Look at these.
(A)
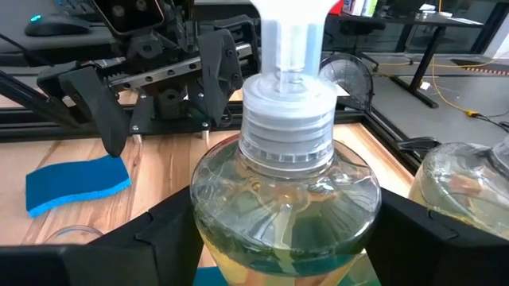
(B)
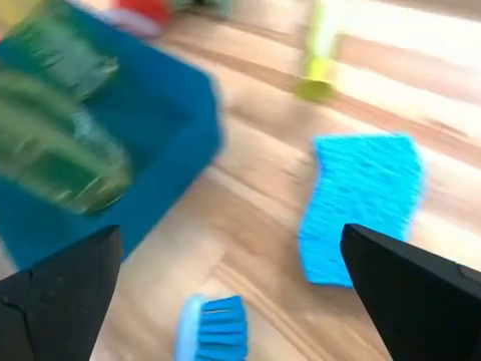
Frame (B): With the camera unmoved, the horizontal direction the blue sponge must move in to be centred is left.
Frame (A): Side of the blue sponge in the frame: left.
